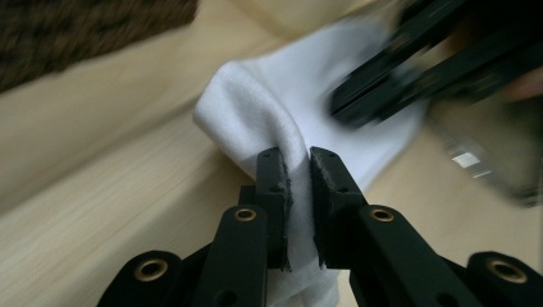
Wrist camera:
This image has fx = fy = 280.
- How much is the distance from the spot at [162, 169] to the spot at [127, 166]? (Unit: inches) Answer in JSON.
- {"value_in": 0.6}
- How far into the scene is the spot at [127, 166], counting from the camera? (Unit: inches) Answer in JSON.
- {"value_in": 4.7}
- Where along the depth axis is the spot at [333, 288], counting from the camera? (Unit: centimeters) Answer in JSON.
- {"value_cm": 10.0}
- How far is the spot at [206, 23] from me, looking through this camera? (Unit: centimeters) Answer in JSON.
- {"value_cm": 17.8}
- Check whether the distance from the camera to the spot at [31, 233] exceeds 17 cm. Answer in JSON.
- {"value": false}
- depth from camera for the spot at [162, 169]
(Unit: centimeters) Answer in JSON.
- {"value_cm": 12.3}
